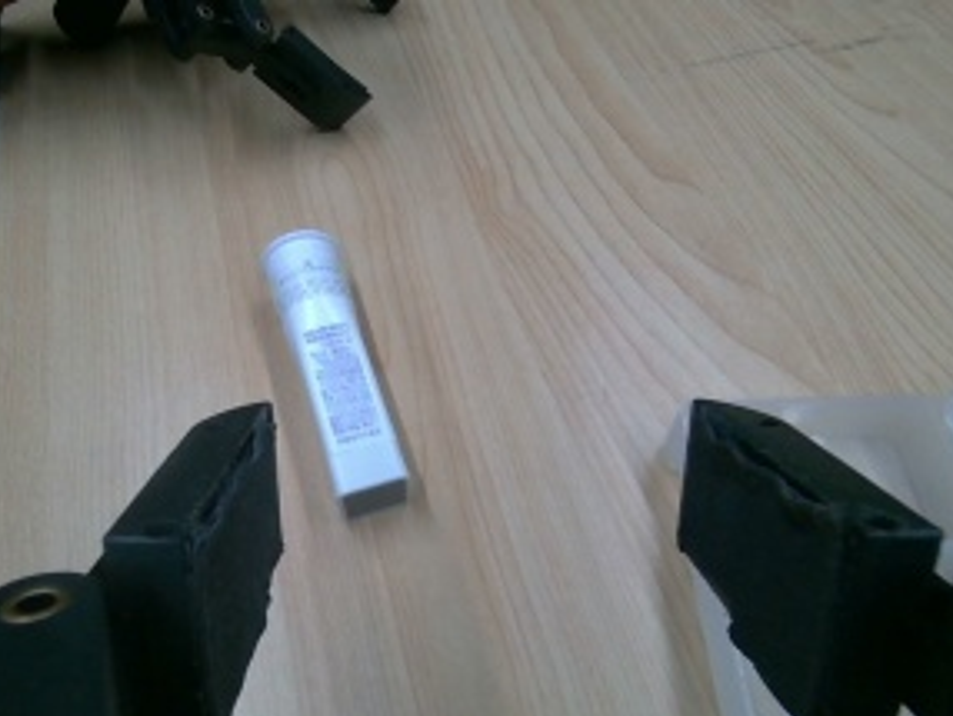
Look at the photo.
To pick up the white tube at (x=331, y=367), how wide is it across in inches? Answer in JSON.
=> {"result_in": 0.8}
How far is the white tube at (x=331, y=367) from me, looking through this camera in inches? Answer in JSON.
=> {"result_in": 8.0}
